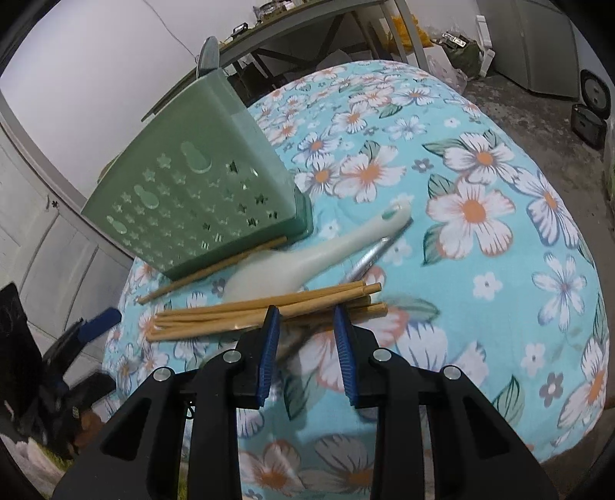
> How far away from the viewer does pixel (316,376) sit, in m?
Estimated at 0.123 metres.
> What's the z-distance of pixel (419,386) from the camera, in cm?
Depth: 6.3 centimetres.
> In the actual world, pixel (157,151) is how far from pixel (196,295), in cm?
~14.1 centimetres
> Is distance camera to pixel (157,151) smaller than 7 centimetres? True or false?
false
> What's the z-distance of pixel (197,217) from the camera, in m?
I'd estimate 0.174 metres.
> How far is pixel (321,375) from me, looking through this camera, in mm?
Approximately 122 millimetres.
